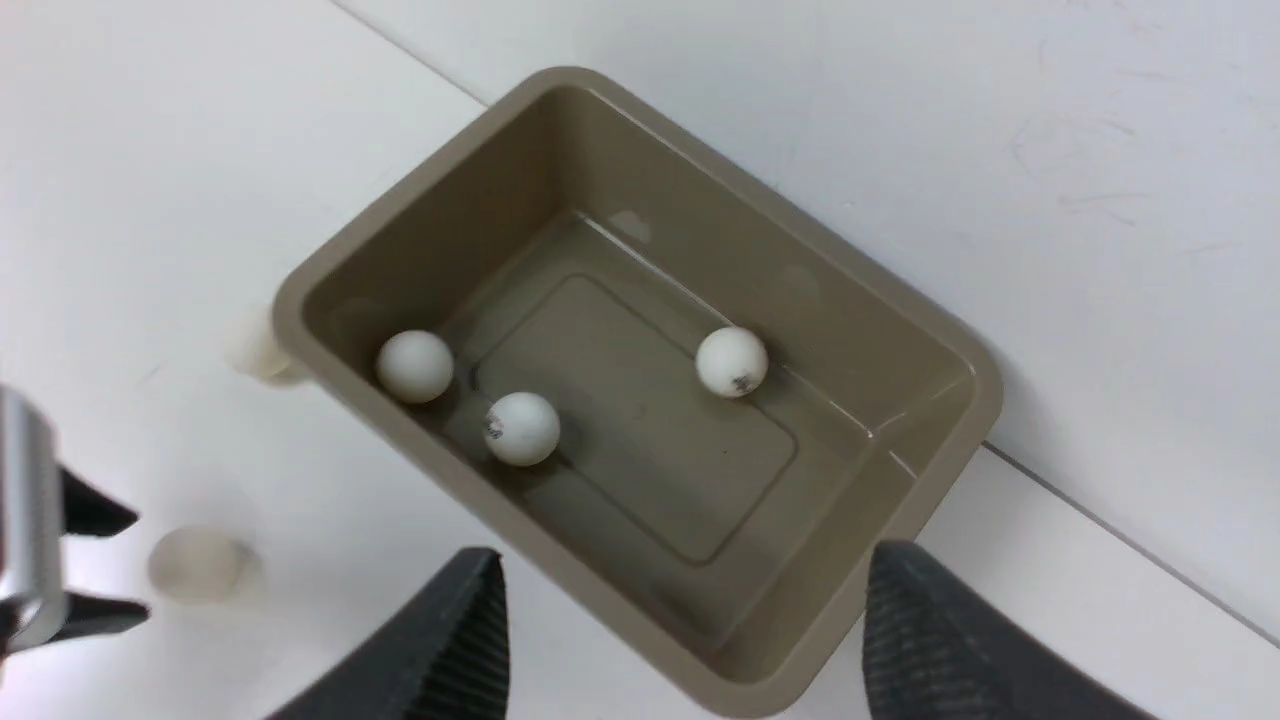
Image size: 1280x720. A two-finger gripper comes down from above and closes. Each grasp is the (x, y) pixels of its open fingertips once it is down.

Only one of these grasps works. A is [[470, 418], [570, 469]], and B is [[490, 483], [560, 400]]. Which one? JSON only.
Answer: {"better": "A", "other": "blocked"}

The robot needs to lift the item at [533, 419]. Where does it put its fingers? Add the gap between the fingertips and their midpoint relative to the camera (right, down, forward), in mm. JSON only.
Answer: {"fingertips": [[477, 400], [572, 475]], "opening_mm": 68, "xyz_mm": [-74, 34, 497]}

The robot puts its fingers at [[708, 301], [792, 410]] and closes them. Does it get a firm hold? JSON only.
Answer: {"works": false, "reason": "slips"}

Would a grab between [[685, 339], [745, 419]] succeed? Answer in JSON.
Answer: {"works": true}

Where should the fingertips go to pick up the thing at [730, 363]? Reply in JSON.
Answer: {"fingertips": [[672, 325], [765, 431]]}

